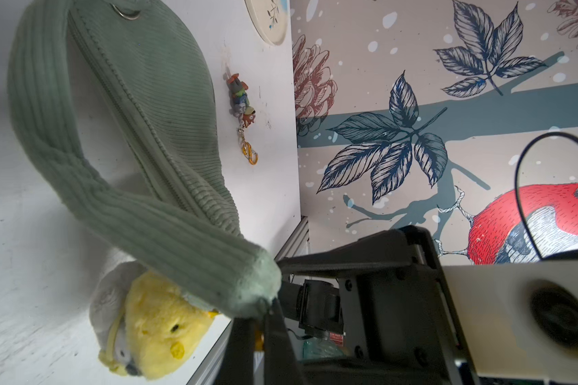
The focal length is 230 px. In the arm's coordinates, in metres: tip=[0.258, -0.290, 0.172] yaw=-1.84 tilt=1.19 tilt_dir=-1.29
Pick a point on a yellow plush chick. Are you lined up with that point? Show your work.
Yellow plush chick: pixel (157, 323)
Spot straight below the gripper: (56, 256)
Offset right in the image: about 0.003 m
Offset up in the image: about -0.023 m
Image right, in the arm's axes = (cos(yaw), sin(yaw)) = (cos(-1.84), sin(-1.84)) = (-0.266, -0.964)
Image up, in the arm's axes = (-sin(yaw), cos(yaw)) = (0.964, -0.266)
Move = offset right * image right + offset up * image up = 0.003 * (-0.266, -0.964) + (-0.023) * (0.964, -0.266) = (-0.023, 0.003) m
Target = tip + move = (0.258, -0.290) + (-0.023, 0.003) = (0.235, -0.287) m
Distance to move = sqrt((-0.023)^2 + 0.003^2) = 0.023 m
Lined up (within 0.02 m)? 0.023 >= 0.02, so no
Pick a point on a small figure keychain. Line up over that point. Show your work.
Small figure keychain: pixel (242, 107)
Spot straight below the gripper: (56, 256)
Offset right in the image: about 0.225 m
Offset up in the image: about 0.162 m
Image right, in the arm's axes = (cos(yaw), sin(yaw)) = (cos(-1.84), sin(-1.84)) = (-0.266, -0.964)
Image up, in the arm's axes = (-sin(yaw), cos(yaw)) = (0.964, -0.266)
Move = offset right * image right + offset up * image up = 0.225 * (-0.266, -0.964) + 0.162 * (0.964, -0.266) = (0.096, -0.260) m
Target = tip + move = (0.258, -0.290) + (0.096, -0.260) = (0.354, -0.550) m
Distance to move = sqrt(0.096^2 + (-0.260)^2) = 0.277 m
Already lined up (within 0.02 m)? 0.277 >= 0.02, so no
